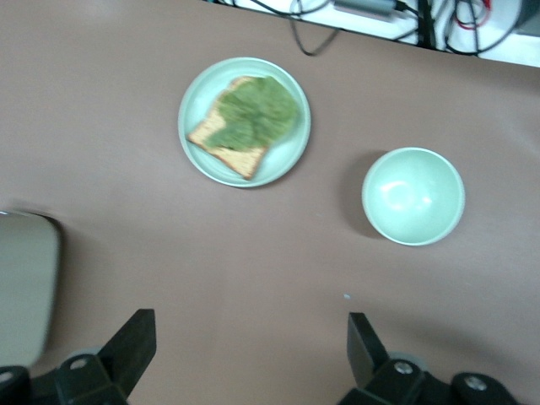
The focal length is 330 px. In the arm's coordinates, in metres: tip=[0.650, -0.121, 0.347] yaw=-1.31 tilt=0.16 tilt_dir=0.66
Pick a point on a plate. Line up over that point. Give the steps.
Plate: at (283, 153)
Spot straight below the gripper: (281, 259)
Offset right in the image ≈ 0.009 m
Offset up in the image ≈ 0.164 m
Image right, in the arm's axes = (cos(yaw), sin(yaw)) = (cos(-1.31), sin(-1.31)) = (0.258, -0.966)
Image up, in the arm's axes = (-sin(yaw), cos(yaw)) = (0.966, 0.258)
Move = offset right × image right + offset up × image up = 0.009 × (0.258, -0.966) + 0.164 × (0.966, 0.258) = (0.161, 0.034) m
Goal = tip + move = (0.650, -0.121) + (0.161, 0.034) = (0.811, -0.087) m
Distance to move = √(0.161² + 0.034²) = 0.165 m
Lined up before moving (within 0.02 m)? 0.165 ≥ 0.02, so no
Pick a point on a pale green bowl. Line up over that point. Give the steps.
Pale green bowl: at (413, 191)
Spot straight below the gripper: (281, 259)
Offset right in the image ≈ 0.204 m
Offset up in the image ≈ 0.099 m
Image right, in the arm's axes = (cos(yaw), sin(yaw)) = (cos(-1.31), sin(-1.31)) = (0.258, -0.966)
Image up, in the arm's axes = (-sin(yaw), cos(yaw)) = (0.966, 0.258)
Move = offset right × image right + offset up × image up = 0.204 × (0.258, -0.966) + 0.099 × (0.966, 0.258) = (0.148, -0.172) m
Goal = tip + move = (0.650, -0.121) + (0.148, -0.172) = (0.798, -0.293) m
Distance to move = √(0.148² + (-0.172)²) = 0.227 m
Lined up before moving (within 0.02 m)? 0.227 ≥ 0.02, so no
